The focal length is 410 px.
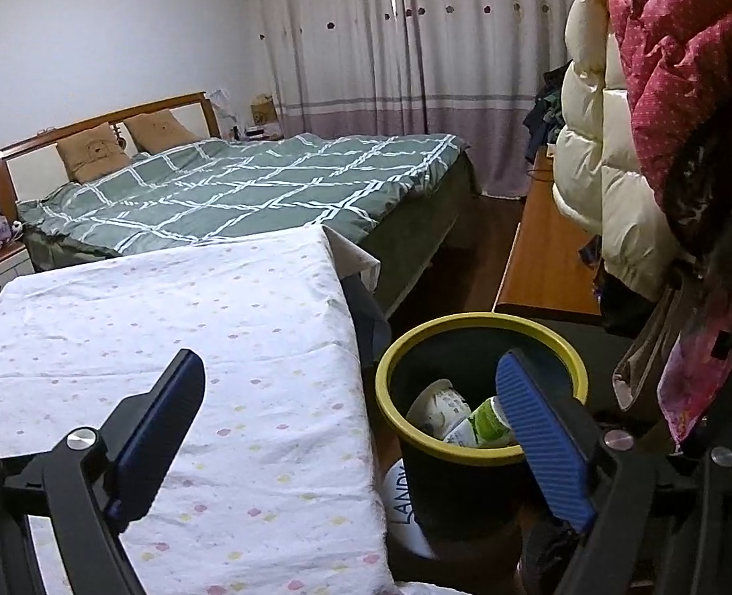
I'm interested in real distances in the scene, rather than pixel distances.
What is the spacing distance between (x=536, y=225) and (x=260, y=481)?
3.420 ft

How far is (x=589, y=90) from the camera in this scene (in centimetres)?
40.0

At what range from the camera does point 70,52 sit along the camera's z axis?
186.2cm

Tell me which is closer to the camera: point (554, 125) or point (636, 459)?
point (636, 459)

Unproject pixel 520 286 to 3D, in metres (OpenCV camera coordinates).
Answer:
(0.325, -0.018, 0.829)

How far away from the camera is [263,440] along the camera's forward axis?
32.2cm

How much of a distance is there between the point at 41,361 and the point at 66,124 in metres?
2.530

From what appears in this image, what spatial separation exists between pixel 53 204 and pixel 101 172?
40.3 centimetres

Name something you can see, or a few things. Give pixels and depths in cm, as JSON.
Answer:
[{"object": "green-and-white bottle", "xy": [488, 422], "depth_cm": 43.1}, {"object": "white cup", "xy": [441, 401], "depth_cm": 51.4}, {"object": "wooden bench", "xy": [545, 264], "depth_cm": 90.0}]

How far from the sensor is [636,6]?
0.232 m

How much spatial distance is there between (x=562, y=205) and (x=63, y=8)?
3.117 m

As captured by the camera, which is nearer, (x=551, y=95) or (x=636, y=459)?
(x=636, y=459)

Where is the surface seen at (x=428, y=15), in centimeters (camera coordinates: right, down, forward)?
(50.1, -210.1, 255.6)

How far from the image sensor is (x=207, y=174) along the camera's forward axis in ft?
6.971

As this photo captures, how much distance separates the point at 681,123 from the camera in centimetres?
23.6

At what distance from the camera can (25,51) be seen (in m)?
1.568

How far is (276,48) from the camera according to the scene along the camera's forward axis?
10.361 feet

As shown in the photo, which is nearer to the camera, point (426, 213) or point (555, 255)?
point (555, 255)
